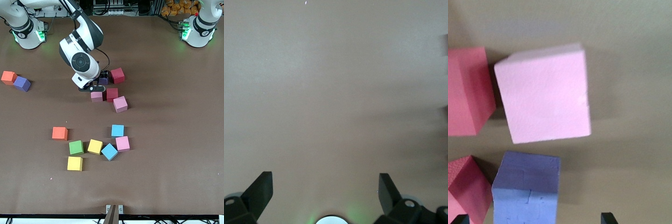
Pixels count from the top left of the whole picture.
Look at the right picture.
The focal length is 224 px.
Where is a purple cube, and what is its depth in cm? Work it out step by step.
Position in the image: (525, 193)
Endpoints: (492, 191), (558, 196)
Size in the image = √((558 - 492)² + (196 - 191)²) = 66 px
Physical size ≈ 6.0 cm
Distance = focal length × physical size / size in the image = 224 × 6.0 / 66 = 20.4 cm
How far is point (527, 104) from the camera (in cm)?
15.5
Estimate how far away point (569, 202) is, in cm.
27.8
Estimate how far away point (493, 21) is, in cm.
18.9
